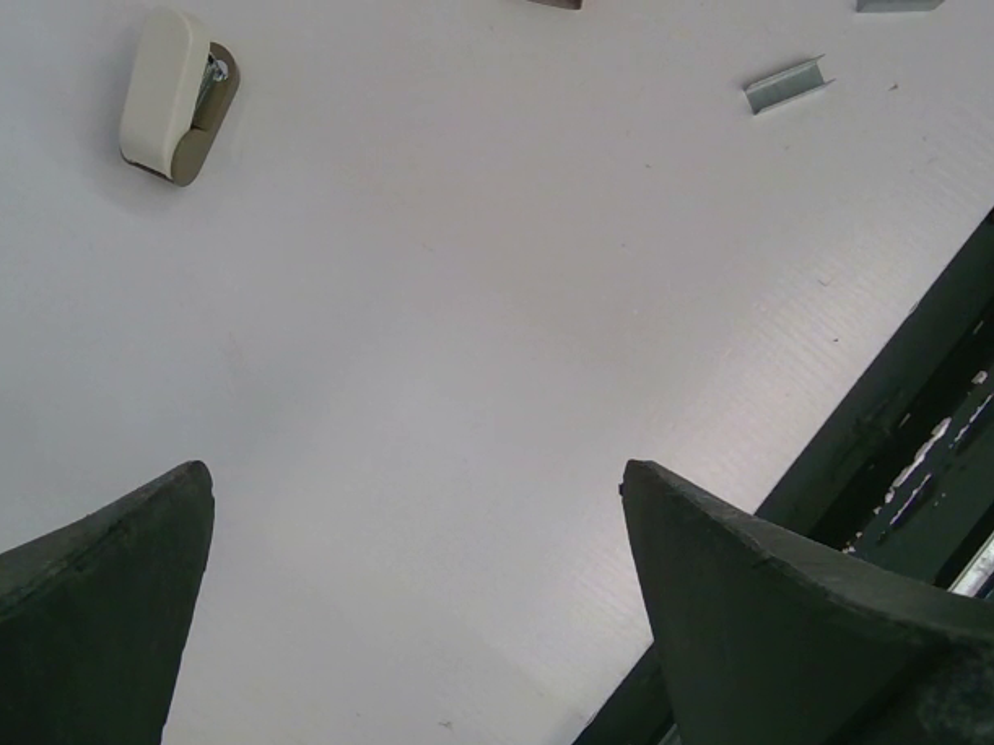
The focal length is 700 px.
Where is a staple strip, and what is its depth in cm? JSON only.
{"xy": [786, 85], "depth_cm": 31.8}
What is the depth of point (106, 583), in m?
0.099
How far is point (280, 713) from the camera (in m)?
0.317
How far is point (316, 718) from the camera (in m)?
0.317
